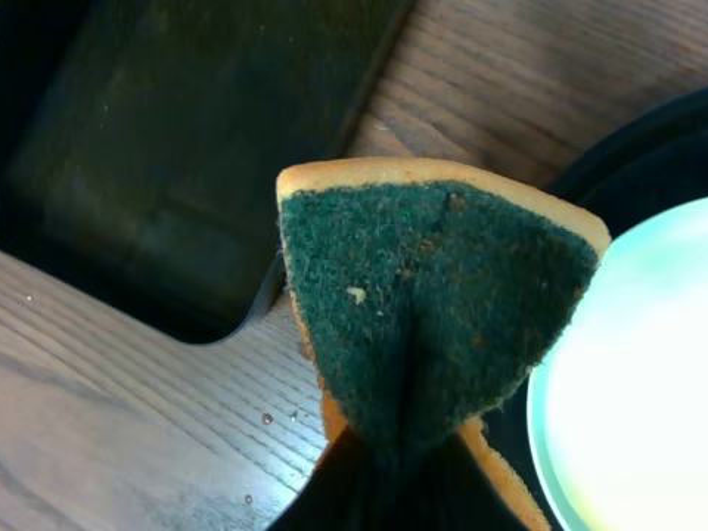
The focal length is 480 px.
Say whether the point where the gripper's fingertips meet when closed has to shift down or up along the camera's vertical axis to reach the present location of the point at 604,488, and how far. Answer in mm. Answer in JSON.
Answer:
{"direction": "down", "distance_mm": 71}

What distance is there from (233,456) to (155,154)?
166 millimetres

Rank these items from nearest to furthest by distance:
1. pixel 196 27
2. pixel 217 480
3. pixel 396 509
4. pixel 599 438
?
1. pixel 396 509
2. pixel 599 438
3. pixel 217 480
4. pixel 196 27

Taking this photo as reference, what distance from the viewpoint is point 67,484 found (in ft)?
0.861

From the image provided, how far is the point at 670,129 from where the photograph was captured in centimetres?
21.4

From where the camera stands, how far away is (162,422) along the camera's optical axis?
25.7 cm

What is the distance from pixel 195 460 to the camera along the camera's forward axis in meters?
0.252

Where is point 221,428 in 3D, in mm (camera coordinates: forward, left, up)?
(251, 67, -83)

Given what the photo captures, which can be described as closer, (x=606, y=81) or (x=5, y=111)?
(x=606, y=81)

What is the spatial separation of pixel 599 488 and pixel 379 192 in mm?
214

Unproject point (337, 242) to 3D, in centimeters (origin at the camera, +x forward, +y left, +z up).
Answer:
(7.2, 0.2, 0.3)

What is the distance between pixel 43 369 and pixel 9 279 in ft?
0.179

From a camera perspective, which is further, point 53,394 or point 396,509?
point 53,394

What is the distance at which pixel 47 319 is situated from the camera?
27.5 cm

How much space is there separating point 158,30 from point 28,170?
10.7 centimetres

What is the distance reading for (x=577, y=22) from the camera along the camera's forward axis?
0.794 ft

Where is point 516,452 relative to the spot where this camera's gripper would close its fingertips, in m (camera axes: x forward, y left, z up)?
(0.121, -0.068, -0.053)

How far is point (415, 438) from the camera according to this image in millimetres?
72

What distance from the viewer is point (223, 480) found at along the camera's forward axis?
0.814 feet

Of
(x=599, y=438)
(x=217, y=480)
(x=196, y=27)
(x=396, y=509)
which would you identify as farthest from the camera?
(x=196, y=27)

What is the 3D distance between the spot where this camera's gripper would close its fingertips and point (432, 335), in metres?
0.033

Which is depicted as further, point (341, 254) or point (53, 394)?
point (53, 394)

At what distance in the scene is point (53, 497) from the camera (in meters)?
0.263

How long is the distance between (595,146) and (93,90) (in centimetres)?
27.0

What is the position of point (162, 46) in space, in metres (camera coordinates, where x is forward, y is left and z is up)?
(0.278, 0.106, 0.123)

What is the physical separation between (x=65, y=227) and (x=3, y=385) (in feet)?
0.299

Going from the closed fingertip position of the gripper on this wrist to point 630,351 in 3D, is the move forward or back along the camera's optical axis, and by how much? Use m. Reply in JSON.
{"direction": "forward", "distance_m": 0.122}
